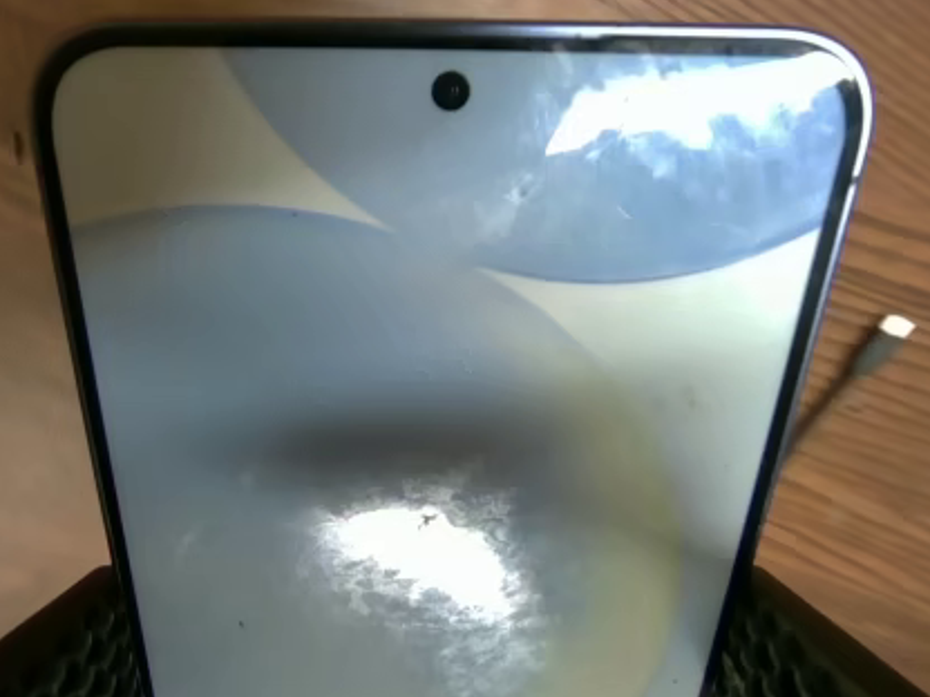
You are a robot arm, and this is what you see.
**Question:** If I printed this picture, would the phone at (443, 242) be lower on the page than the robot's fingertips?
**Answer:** no

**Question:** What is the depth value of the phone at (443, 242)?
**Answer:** around 0.069 metres

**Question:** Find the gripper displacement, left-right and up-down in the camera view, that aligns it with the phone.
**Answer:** right: 0.005 metres, then up: 0.051 metres

